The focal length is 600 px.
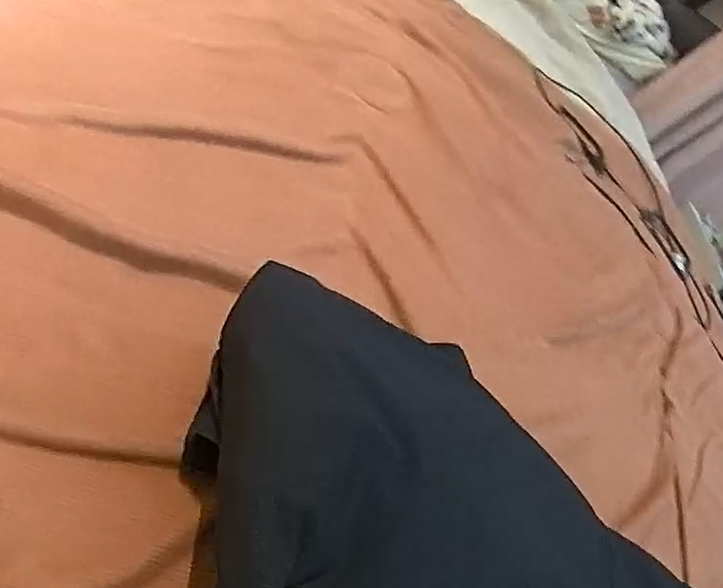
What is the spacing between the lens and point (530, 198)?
49.1 centimetres

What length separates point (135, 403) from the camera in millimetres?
183

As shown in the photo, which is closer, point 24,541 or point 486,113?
point 24,541

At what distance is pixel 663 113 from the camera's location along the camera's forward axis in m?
1.403

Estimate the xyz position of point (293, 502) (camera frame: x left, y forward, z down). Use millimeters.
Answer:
(14, 117, 43)

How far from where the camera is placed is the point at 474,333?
1.120 ft

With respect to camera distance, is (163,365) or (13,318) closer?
(13,318)

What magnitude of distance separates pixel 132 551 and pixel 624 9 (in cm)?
168.6

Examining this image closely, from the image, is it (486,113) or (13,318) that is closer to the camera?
(13,318)

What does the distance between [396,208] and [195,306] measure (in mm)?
169

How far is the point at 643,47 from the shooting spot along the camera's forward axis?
4.607ft

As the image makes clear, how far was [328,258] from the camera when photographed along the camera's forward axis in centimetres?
28.8

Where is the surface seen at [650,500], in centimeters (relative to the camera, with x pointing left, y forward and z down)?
(-23.1, 40.4, 14.2)

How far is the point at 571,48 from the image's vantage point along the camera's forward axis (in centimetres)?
113.6

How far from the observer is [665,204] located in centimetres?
89.0

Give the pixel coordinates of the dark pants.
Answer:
[406, 511]

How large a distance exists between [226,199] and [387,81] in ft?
0.730

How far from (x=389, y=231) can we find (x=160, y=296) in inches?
6.27
